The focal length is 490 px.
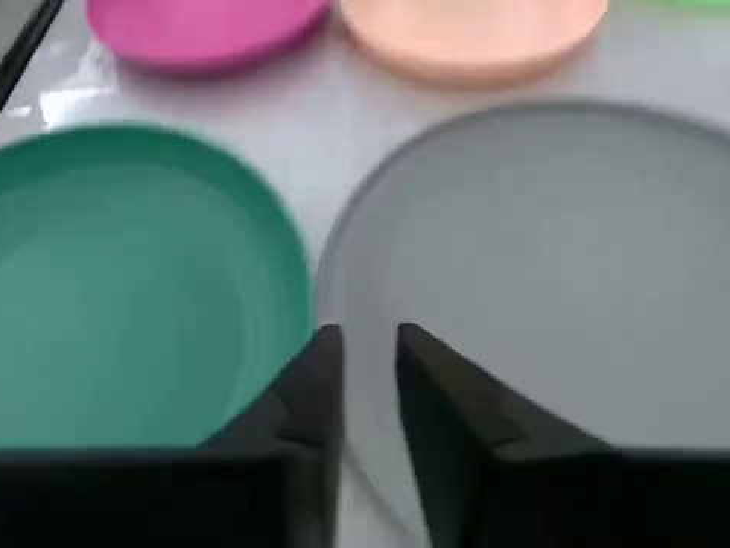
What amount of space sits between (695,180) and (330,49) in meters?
0.244

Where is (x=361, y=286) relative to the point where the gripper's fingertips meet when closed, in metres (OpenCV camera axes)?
(-0.002, -0.013, 0.133)

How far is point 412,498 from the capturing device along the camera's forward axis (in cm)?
19.5

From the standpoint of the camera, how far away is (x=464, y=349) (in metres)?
0.232

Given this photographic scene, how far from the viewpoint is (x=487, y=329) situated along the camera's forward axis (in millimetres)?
238

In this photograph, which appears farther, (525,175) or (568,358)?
(525,175)

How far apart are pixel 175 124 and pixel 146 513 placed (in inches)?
13.07

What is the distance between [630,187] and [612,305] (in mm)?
73

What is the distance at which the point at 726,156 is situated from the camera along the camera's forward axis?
27.9 centimetres

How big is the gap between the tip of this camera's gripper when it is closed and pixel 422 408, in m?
0.027

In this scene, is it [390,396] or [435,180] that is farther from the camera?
[435,180]

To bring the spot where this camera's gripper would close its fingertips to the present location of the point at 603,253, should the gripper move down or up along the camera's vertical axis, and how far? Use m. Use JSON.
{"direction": "up", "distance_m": 0.029}

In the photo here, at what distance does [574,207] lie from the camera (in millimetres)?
271

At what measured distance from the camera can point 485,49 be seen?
350 mm

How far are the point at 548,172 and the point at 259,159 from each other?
6.64 inches

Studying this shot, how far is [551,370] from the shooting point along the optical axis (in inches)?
8.98

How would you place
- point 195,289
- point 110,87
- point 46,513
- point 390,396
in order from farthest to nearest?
point 110,87
point 195,289
point 390,396
point 46,513

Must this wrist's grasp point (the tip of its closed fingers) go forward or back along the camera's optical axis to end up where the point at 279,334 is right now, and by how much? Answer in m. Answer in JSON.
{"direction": "forward", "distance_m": 0.123}

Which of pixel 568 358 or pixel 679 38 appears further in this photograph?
pixel 679 38

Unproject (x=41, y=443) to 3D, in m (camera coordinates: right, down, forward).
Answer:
(-0.150, 0.079, 0.214)

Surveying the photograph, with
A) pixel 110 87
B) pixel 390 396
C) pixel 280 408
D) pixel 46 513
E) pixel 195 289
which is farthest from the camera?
pixel 110 87

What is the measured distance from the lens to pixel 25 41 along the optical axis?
37.8cm

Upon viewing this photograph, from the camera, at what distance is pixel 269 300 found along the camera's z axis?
0.801 feet

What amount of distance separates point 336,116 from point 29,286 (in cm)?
21.1

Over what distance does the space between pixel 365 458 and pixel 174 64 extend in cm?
28.6

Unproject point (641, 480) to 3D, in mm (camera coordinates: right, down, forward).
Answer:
(20, 15, 38)

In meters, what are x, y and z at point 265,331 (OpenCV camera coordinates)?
(-0.049, 0.028, 0.238)
